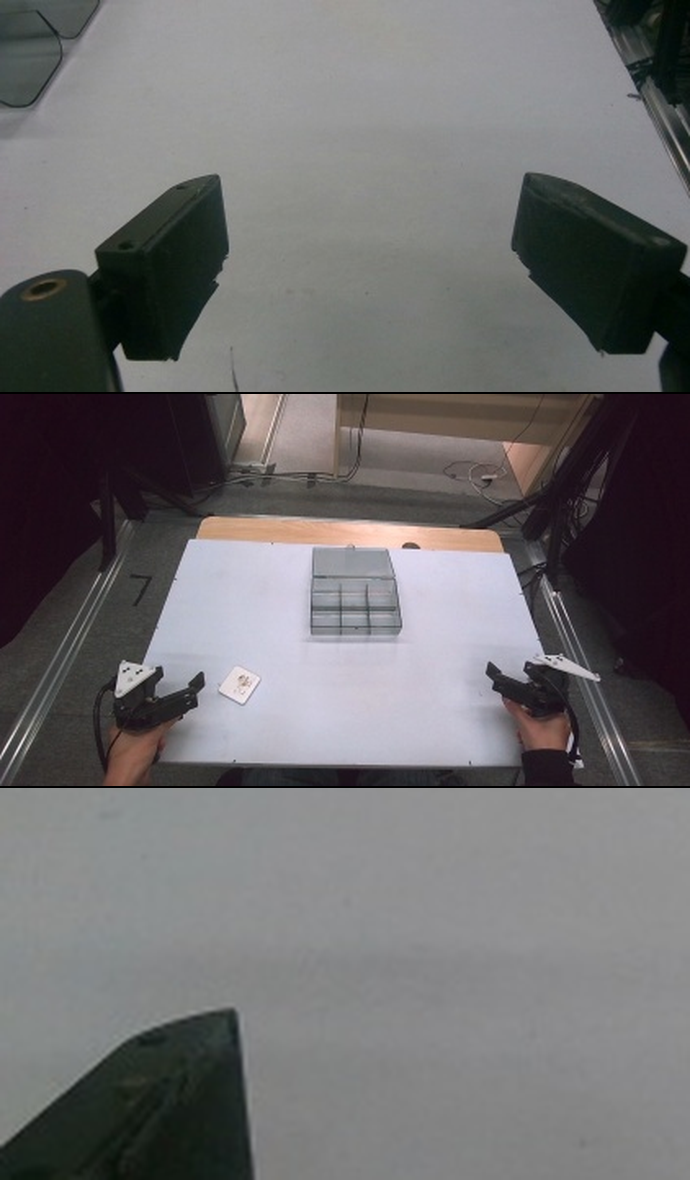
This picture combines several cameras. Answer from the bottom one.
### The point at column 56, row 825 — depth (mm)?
approximately 183 millimetres

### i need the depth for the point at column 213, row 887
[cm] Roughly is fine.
approximately 17 centimetres

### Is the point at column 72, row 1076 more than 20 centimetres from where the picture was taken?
no

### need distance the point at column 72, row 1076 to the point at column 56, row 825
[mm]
approximately 60 millimetres

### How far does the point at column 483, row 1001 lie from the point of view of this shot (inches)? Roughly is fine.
approximately 6 inches

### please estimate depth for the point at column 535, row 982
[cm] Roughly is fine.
approximately 16 centimetres

